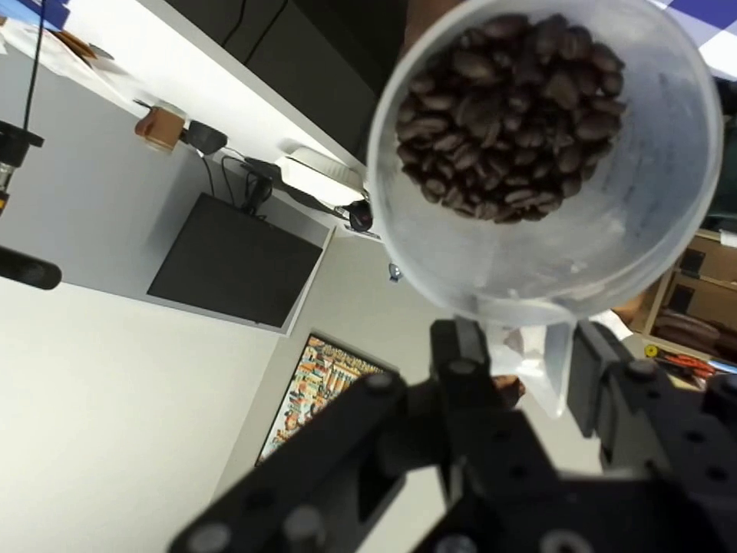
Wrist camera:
I need to know: is point x=47, y=462 nearer the camera than the jar located at x=641, y=207 is? No.
What's the camera depth reading for point x=212, y=302 (centimeters)? 176.0 centimeters.
closest to cam between point x=387, y=388 and point x=248, y=296? Point x=387, y=388.
